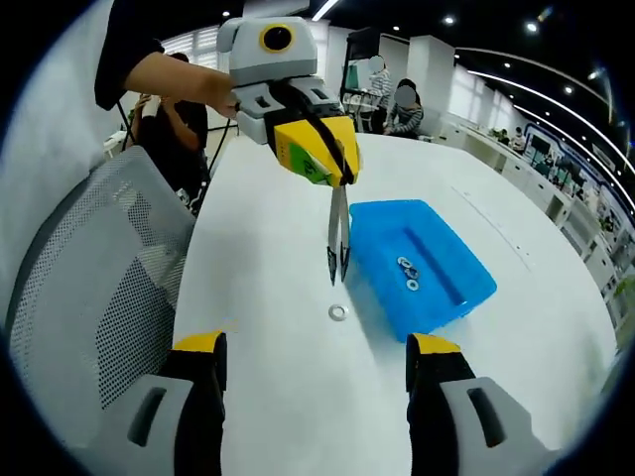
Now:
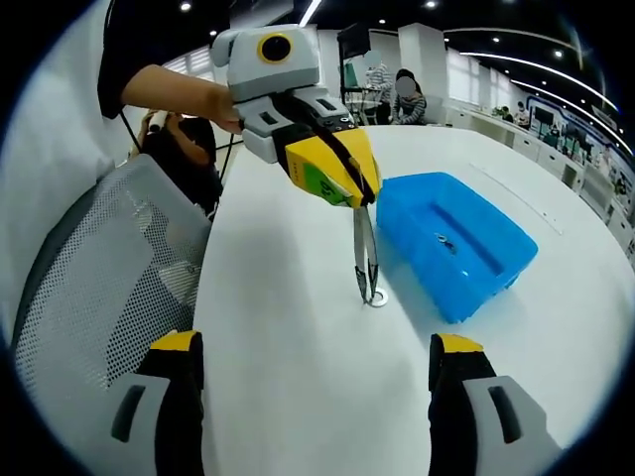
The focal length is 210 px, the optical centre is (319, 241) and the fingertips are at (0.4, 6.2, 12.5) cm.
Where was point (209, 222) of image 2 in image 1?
[194, 218]
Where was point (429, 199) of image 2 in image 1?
[401, 225]
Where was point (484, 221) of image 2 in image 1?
[450, 253]
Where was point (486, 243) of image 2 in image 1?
[450, 273]
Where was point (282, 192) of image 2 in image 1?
[265, 193]
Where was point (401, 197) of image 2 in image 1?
[372, 222]
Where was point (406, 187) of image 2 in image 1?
[379, 213]
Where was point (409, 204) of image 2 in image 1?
[380, 229]
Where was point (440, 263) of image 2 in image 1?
[400, 287]
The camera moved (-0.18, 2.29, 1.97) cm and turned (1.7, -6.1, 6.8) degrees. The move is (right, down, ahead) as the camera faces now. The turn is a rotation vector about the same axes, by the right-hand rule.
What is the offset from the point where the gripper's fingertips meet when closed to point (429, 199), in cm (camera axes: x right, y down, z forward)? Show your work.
In image 1: (401, 225)
Lens distortion: too large to triangulate
Estimated depth ~ 25.1 cm
Right of the camera ~ 14.8 cm
Down from the camera ~ -5.7 cm
From the fingertips = (right, down, depth) - fingertips = (14.8, -5.7, 25.1) - (0.4, 6.2, 12.5) = (14.4, -11.9, 12.6) cm
Is that point where the fingertips would close? no
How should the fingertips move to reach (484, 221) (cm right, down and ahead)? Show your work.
In image 1: (450, 253)
Lens distortion: too large to triangulate
Estimated depth ~ 18.5 cm
Right of the camera ~ 19.1 cm
Down from the camera ~ -2.3 cm
From the fingertips = (right, down, depth) - fingertips = (19.1, -2.3, 18.5) - (0.4, 6.2, 12.5) = (18.7, -8.5, 6.0) cm
Is that point where the fingertips would close? no
